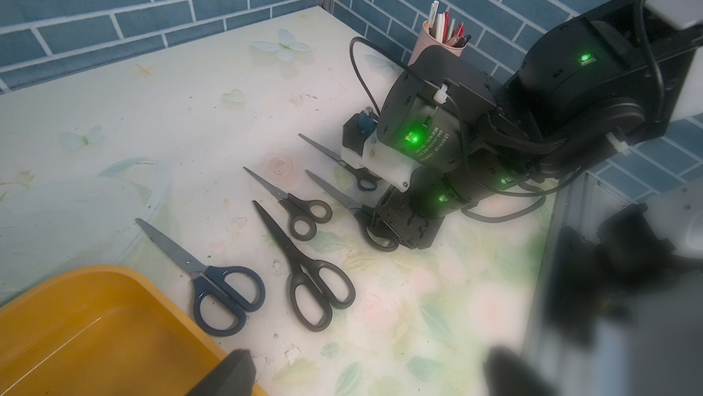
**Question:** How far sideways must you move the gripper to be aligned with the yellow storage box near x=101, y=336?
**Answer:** 236 mm left.

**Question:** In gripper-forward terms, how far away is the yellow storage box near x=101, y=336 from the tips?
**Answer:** 94 mm.

